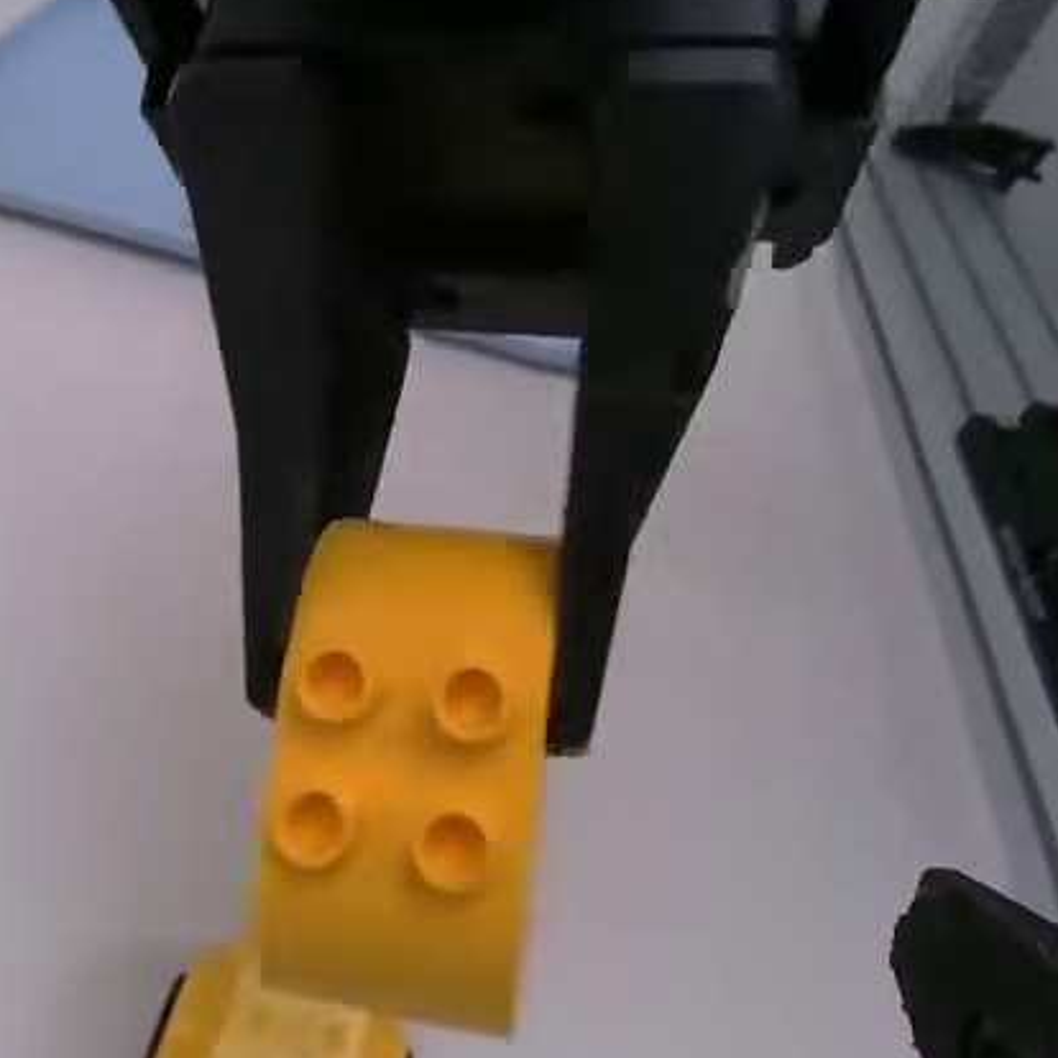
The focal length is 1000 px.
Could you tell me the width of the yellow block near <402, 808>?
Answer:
3.0 centimeters
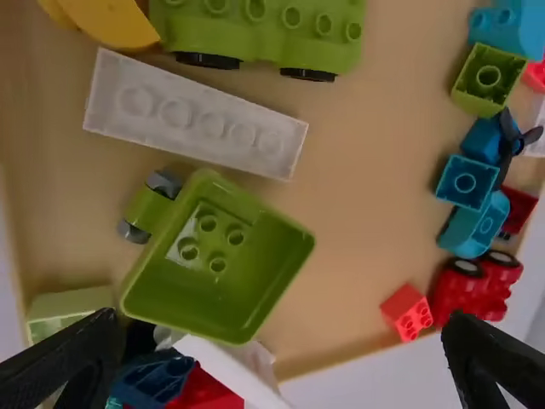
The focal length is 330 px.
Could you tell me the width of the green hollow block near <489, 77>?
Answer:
3.2 centimeters
